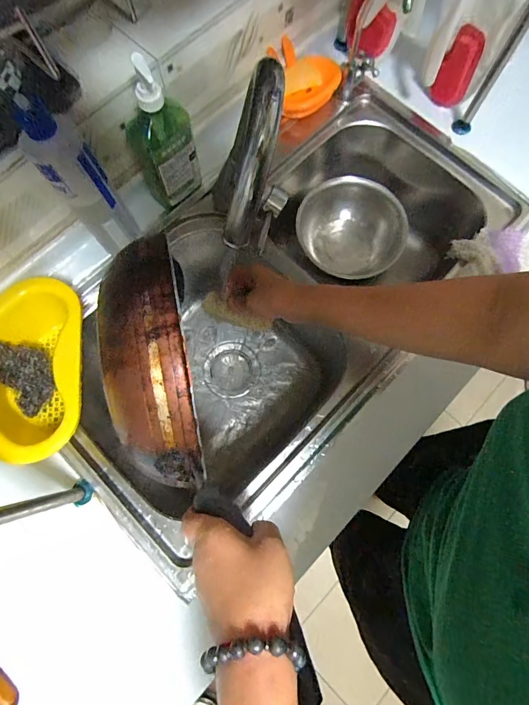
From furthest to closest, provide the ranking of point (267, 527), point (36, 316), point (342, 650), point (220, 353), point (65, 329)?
point (342, 650), point (220, 353), point (36, 316), point (65, 329), point (267, 527)

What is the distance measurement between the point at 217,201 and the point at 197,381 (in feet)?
1.085

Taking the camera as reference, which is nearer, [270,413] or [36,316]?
[36,316]

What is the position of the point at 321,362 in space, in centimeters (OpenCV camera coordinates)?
(11.0, 2.0, 70.7)

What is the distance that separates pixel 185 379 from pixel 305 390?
1.340ft

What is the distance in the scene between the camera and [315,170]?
0.765 metres

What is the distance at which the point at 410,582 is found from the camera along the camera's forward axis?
401 mm

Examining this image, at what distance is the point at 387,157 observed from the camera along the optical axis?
2.363ft

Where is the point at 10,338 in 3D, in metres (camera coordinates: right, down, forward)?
(-0.340, -0.018, 0.491)

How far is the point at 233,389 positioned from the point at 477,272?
1.497 feet

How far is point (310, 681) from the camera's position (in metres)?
0.234

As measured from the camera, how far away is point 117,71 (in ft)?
1.630

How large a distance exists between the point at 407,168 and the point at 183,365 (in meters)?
0.647

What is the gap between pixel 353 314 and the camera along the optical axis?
16.70 inches

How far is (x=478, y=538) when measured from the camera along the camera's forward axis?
0.254m

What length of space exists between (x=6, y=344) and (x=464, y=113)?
775 millimetres

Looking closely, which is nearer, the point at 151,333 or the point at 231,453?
the point at 151,333

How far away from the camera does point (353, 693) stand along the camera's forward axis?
1138 millimetres

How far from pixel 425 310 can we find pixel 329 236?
0.443m

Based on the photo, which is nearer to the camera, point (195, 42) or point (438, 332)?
point (438, 332)

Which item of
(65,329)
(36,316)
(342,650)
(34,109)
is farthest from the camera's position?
(342,650)

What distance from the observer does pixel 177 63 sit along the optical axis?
49.2cm

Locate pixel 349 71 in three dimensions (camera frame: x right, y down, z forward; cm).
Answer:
(13.9, -46.2, 60.3)
